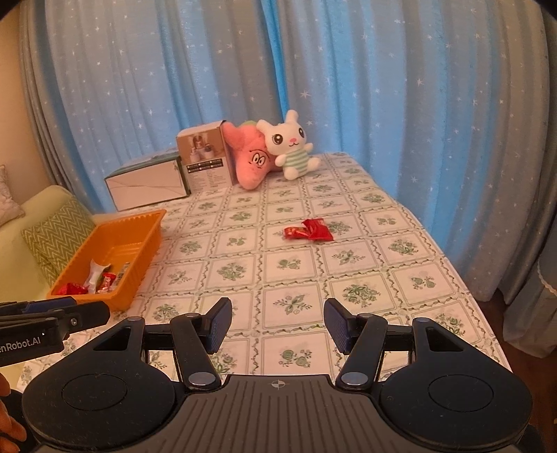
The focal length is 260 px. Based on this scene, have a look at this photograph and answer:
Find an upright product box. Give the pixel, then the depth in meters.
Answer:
(205,159), 0.697 meters

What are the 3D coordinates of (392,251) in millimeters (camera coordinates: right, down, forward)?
(197, 18, 419)

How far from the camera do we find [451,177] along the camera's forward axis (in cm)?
85.1

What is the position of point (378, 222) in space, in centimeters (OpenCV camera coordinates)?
(20.1, -3.7, 49.3)

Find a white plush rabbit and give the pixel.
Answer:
[290, 146]

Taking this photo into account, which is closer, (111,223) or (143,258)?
(143,258)

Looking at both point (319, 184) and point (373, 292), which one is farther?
point (319, 184)

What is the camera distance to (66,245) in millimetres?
1017

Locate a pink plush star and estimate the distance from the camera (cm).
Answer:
[249, 161], 69.8 cm

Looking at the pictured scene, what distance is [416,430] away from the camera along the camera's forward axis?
0.119ft

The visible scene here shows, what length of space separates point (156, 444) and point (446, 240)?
1327mm

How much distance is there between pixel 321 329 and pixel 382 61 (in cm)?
85.5

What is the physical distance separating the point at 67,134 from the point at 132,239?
3.827ft

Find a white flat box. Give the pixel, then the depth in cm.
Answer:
[146, 186], 70.9 cm

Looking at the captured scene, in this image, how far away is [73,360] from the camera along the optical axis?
51 mm

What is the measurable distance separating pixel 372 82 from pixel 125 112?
3.433 feet

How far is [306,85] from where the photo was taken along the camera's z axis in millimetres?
738

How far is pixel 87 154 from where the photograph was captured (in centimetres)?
112.4

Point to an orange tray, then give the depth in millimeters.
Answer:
(146, 240), 455 millimeters

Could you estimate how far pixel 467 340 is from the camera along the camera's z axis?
254 millimetres

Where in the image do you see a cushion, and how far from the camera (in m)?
(59,237), 0.989 m

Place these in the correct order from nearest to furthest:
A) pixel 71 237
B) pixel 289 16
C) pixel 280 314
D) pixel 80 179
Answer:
pixel 280 314 < pixel 289 16 < pixel 71 237 < pixel 80 179

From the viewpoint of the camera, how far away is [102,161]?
3.781 feet
